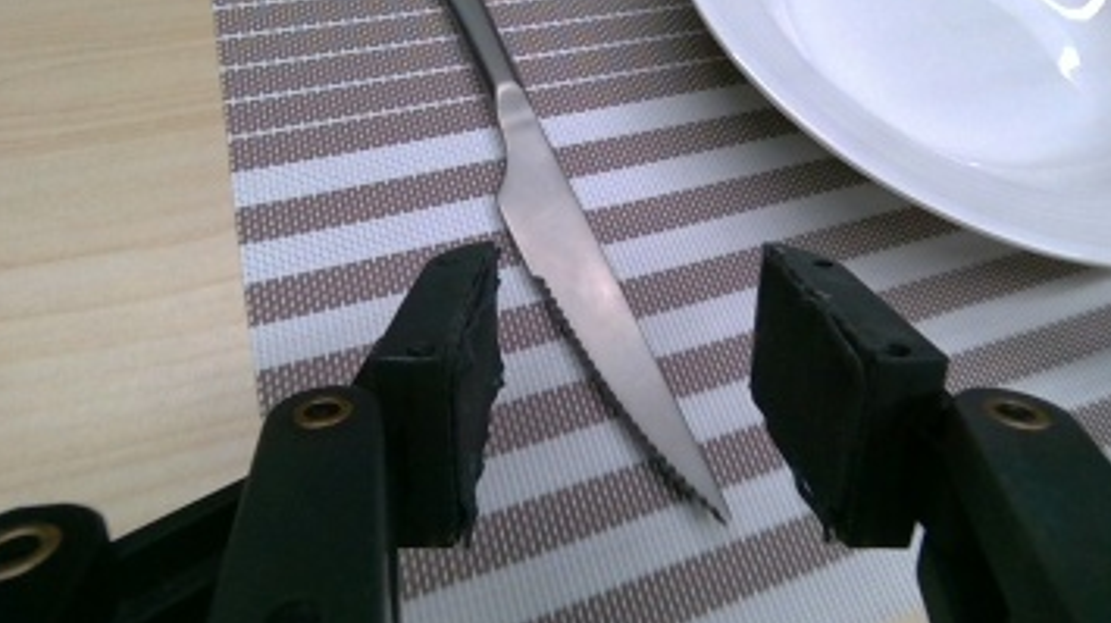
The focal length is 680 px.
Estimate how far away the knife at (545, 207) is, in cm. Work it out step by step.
True size ~ 2.1 cm
Edge pixels: (505, 227), (573, 195)
Size in pixels = sqrt((573 - 505)**2 + (227 - 195)**2) = 75 px
Distance = focal length * true size / size in pixels = 680 * 2.1 / 75 = 19.0 cm
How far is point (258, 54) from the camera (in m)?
0.198
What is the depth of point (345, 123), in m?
0.191
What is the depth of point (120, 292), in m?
0.159
